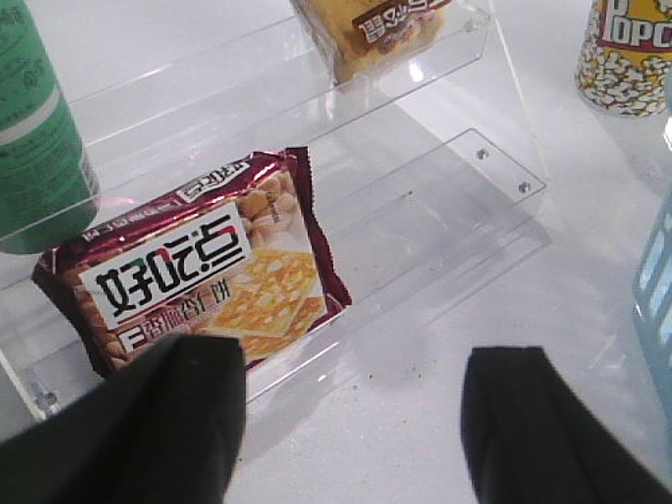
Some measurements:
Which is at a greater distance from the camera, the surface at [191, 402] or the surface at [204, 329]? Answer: the surface at [204, 329]
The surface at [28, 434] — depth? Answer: 8.3cm
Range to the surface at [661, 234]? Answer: 37.4cm
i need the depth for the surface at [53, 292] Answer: 31.0cm
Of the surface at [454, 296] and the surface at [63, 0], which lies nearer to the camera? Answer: the surface at [454, 296]
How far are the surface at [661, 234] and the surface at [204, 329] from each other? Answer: 26.3cm
